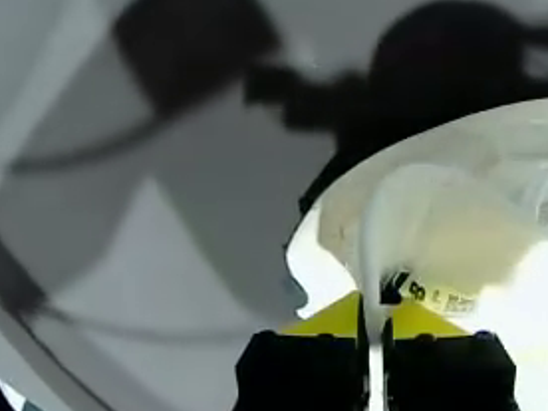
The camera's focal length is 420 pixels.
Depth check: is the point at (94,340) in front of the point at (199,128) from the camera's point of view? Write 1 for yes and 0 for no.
0
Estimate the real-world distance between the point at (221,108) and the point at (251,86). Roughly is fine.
Approx. 2 cm.
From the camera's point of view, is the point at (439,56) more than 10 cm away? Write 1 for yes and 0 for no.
1
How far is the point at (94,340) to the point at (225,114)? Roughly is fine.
Approx. 24 cm.
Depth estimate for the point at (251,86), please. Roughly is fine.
Approx. 19 cm.
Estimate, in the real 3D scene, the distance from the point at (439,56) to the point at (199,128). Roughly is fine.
Approx. 12 cm.
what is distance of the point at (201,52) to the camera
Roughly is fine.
Approx. 19 cm.
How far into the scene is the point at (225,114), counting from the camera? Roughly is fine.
Approx. 20 cm.
